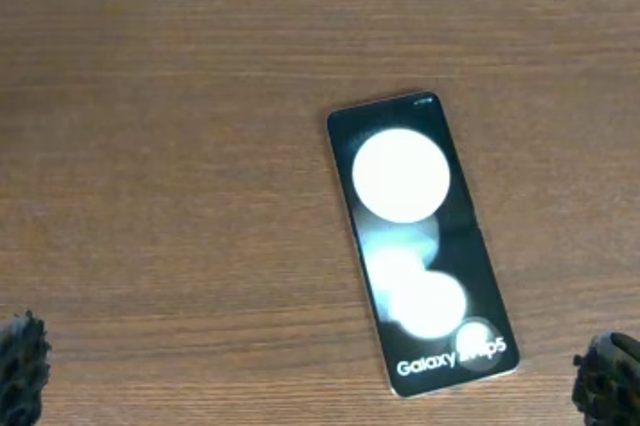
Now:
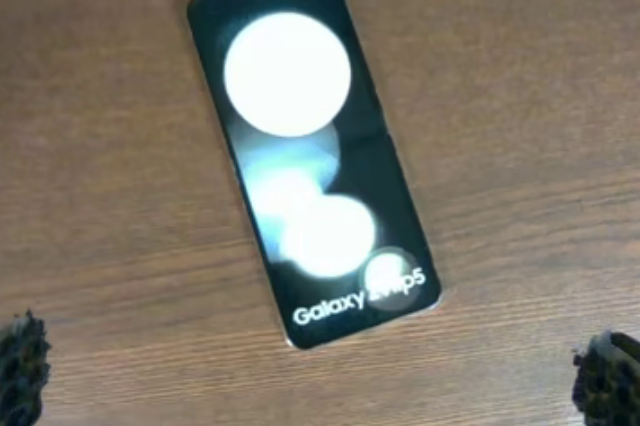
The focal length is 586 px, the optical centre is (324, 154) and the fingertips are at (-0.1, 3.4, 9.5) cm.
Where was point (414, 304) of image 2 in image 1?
[496, 367]
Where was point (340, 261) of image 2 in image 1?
[437, 325]
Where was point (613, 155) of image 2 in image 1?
out of view
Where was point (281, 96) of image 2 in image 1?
[395, 191]
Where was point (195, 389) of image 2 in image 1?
[312, 423]
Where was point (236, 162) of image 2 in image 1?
[358, 239]
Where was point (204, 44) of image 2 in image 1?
[338, 147]
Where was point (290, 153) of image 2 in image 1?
[400, 236]
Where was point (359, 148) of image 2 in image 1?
[454, 236]
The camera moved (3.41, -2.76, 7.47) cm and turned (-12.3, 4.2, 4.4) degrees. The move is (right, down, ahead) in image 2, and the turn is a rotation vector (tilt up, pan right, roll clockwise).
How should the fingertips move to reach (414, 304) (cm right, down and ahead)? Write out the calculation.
Same point in image 1: (496, 367)
Lens distortion: small
With the camera's turn undone = (496, 367) rotated by (12.3, -4.2, -4.4) degrees = (453, 219)
Disparity in y = 219 - 304 = -85 px
Pixels from centre = 219 - 154 = 65 px
Depth = (focal length * move down - pixels from centre * move ahead) / disparity = (586 * (-2.76) - 65 * 7.47) / (-85) = (-1617.36 - 485.55) / (-85) = -2102.91 / (-85) = 24.7 cm
Right of the camera = (x - centre x) * depth / focal length = (414 - 324) * 24.7 / 586 = 3.8 cm
Down from the camera = (y - centre y) * depth / focal length = (304 - 154) * 24.7 / 586 = 6.3 cm
Offset = (right, down, depth) - fingertips = (3.8, 6.3, 24.7) - (-0.1, 3.4, 9.5) = (3.9, 2.9, 15.2) cm
Would the fingertips close on that exact spot? no
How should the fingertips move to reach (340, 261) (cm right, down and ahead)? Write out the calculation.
Same point in image 1: (437, 325)
Lens distortion: small
With the camera's turn undone = (437, 325) rotated by (12.3, -4.2, -4.4) degrees = (397, 187)
Disparity in y = 187 - 261 = -74 px
Pixels from centre = 187 - 154 = 33 px
Depth = (focal length * move down - pixels from centre * move ahead) / disparity = (586 * (-2.76) - 33 * 7.47) / (-74) = (-1617.36 - 246.51) / (-74) = -1863.87 / (-74) = 25.2 cm
Right of the camera = (x - centre x) * depth / focal length = (340 - 324) * 25.2 / 586 = 0.7 cm
Down from the camera = (y - centre y) * depth / focal length = (261 - 154) * 25.2 / 586 = 4.6 cm
Offset = (right, down, depth) - fingertips = (0.7, 4.6, 25.2) - (-0.1, 3.4, 9.5) = (0.8, 1.2, 15.7) cm
Would the fingertips close on that exact spot? no
